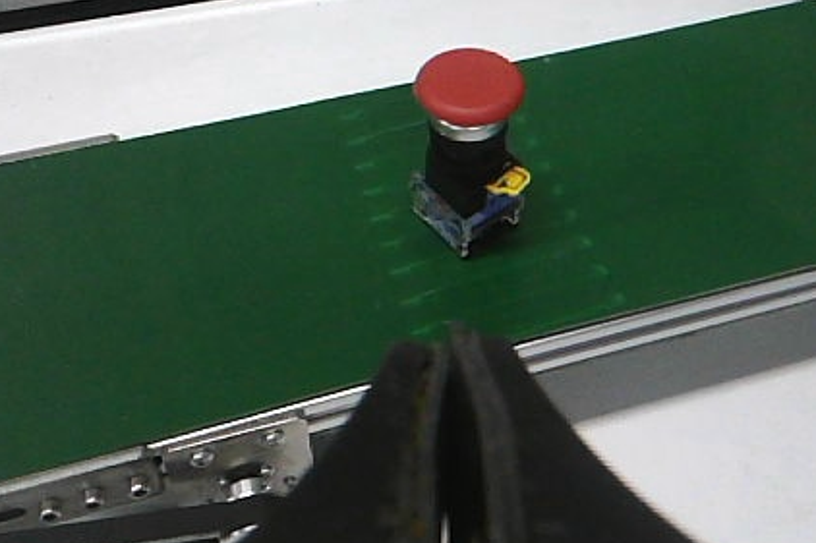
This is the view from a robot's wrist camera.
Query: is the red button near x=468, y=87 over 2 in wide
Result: Nope
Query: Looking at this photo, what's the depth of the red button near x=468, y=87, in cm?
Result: It's 32.1 cm away.
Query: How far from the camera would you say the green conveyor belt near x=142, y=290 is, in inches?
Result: That's 14.1 in.
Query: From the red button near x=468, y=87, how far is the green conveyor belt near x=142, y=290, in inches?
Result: Approximately 5.8 in.
